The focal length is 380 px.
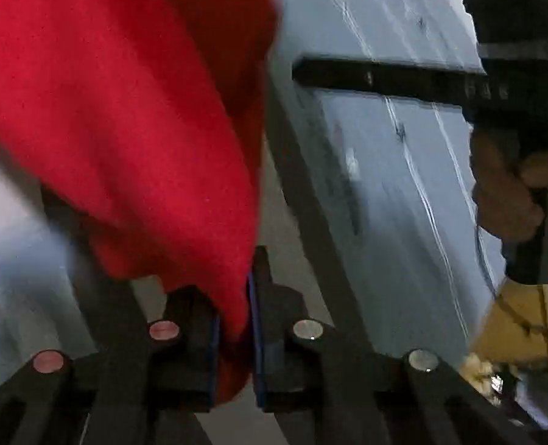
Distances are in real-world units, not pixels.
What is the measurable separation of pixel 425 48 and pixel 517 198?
1.883 feet

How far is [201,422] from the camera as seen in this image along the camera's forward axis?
24.1cm

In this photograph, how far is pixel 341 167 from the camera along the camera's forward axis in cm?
38.4

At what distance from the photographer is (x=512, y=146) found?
0.165m

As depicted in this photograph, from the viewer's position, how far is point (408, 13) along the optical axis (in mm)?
627

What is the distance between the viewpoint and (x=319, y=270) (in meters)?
0.335

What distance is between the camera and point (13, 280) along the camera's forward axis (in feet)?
0.592

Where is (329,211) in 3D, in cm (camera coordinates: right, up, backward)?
(5.3, 1.0, -35.9)

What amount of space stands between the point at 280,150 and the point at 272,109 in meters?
0.040

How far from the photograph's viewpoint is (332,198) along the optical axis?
0.366 metres

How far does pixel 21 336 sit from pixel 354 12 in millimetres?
564

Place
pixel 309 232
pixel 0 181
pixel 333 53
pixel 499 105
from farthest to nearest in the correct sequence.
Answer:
pixel 333 53, pixel 309 232, pixel 0 181, pixel 499 105

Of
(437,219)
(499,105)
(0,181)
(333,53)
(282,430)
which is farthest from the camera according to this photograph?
(437,219)

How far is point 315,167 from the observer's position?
358 mm

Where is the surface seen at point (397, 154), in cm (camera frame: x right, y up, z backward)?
(16.3, 8.3, -46.8)

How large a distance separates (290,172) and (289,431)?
22.7 cm

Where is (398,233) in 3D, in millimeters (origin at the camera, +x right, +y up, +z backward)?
(148, -16, -431)

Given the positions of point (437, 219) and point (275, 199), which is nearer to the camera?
point (275, 199)

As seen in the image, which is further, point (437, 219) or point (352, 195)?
point (437, 219)

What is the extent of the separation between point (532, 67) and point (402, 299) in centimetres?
32.4

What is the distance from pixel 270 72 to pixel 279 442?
13.25 inches

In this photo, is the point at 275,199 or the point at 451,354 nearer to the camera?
the point at 275,199

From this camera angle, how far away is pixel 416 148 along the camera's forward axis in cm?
50.6
